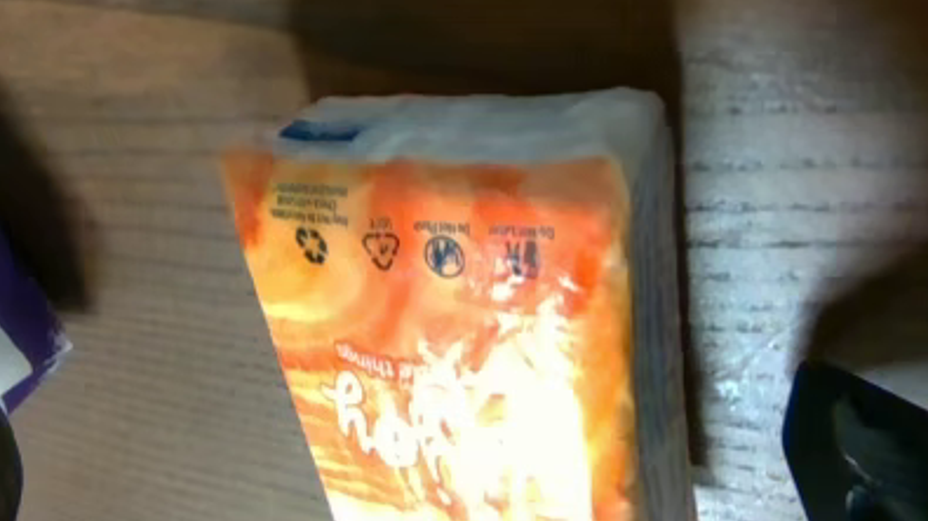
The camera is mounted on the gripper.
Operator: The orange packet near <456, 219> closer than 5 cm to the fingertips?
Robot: yes
